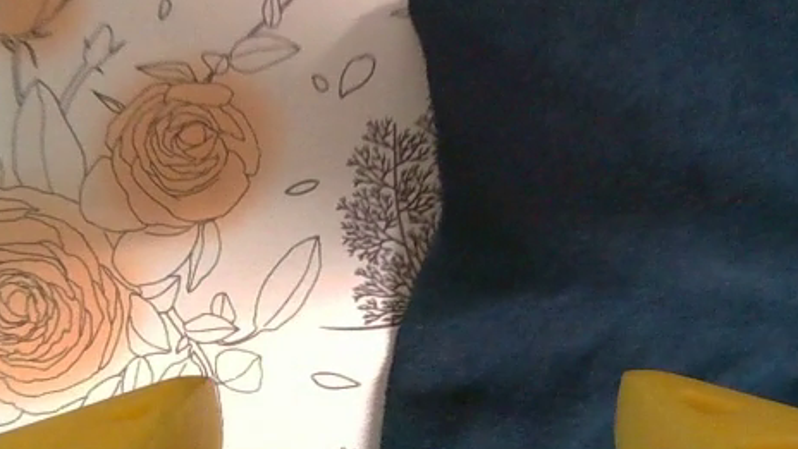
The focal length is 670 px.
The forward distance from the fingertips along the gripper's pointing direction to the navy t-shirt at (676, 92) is 1.7 in.
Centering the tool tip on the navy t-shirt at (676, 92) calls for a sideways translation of 1.8 in to the right.
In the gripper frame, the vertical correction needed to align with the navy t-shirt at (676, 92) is 1.2 in up.
